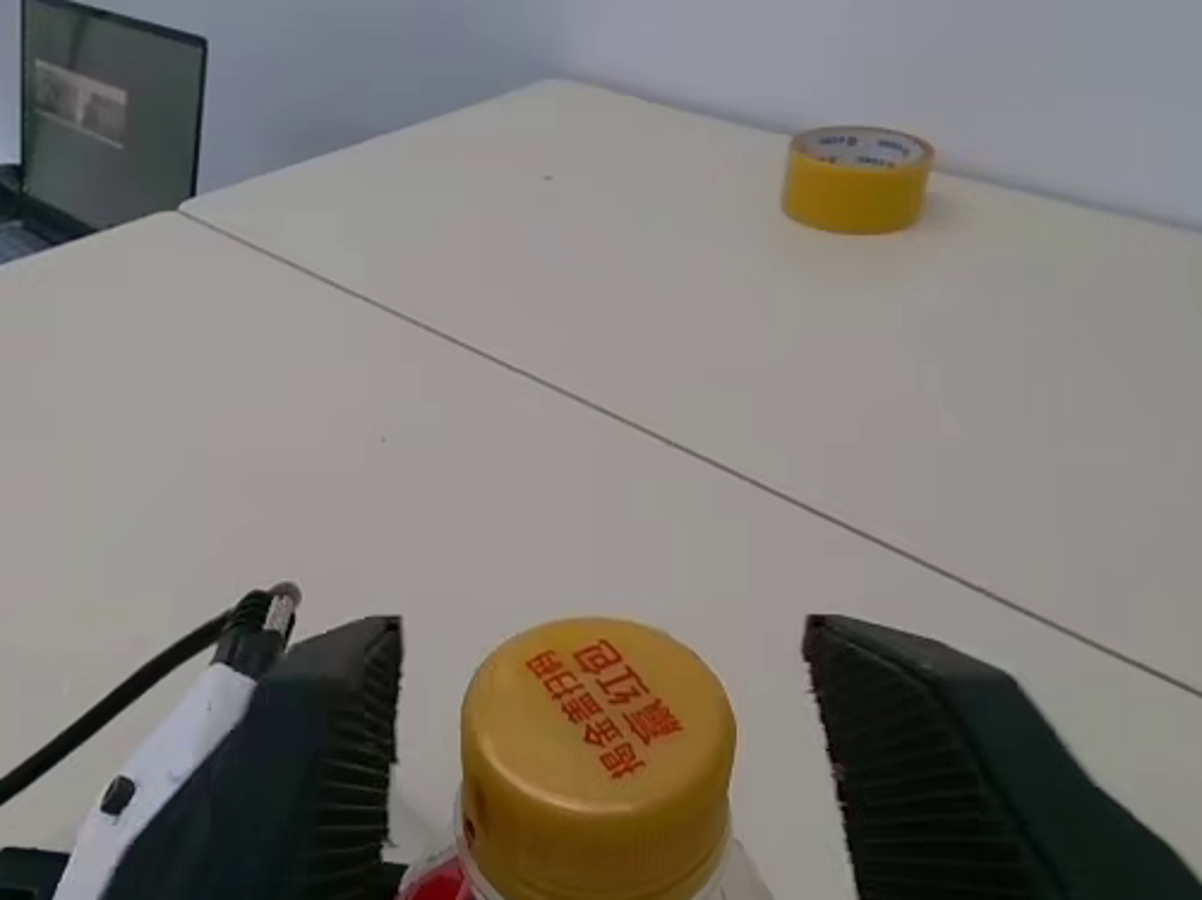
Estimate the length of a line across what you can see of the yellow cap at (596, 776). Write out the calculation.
Actual size ≈ 2.6 cm
Edges: (464, 776), (728, 776)
Apparent size = 728 - 464 = 264 px
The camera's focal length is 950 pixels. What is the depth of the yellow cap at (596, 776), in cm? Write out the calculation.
Distance from the camera = focal length * actual size / apparent size = 950 * 2.6 / 264 = 9.4 cm
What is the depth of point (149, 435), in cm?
41.6
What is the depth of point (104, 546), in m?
0.361
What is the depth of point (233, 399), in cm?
43.7
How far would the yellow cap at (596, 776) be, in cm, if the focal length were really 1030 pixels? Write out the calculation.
Distance from the camera = focal length * actual size / apparent size = 1030 * 2.6 / 264 = 10.1 cm
